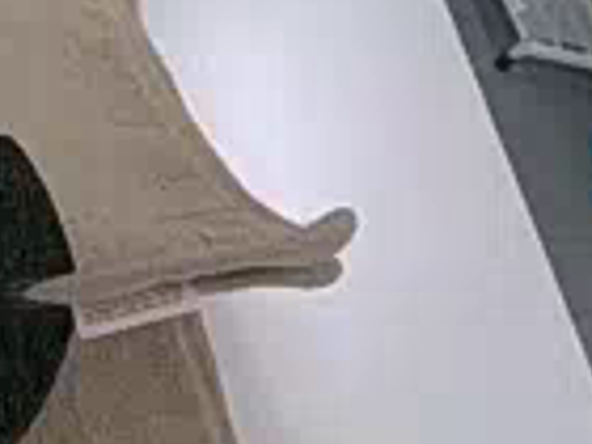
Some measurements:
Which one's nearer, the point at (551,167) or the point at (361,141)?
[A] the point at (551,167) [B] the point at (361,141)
[B] the point at (361,141)
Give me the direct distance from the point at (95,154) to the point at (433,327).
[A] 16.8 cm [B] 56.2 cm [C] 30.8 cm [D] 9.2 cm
[A] 16.8 cm
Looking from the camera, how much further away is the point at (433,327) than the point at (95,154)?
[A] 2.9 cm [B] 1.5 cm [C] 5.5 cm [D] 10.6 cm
[C] 5.5 cm
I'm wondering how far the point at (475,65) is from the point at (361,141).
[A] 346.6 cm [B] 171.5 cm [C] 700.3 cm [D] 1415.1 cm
[B] 171.5 cm
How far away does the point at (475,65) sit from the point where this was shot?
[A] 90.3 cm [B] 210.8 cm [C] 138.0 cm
[B] 210.8 cm
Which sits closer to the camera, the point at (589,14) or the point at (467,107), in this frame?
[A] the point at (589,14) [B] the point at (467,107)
[B] the point at (467,107)
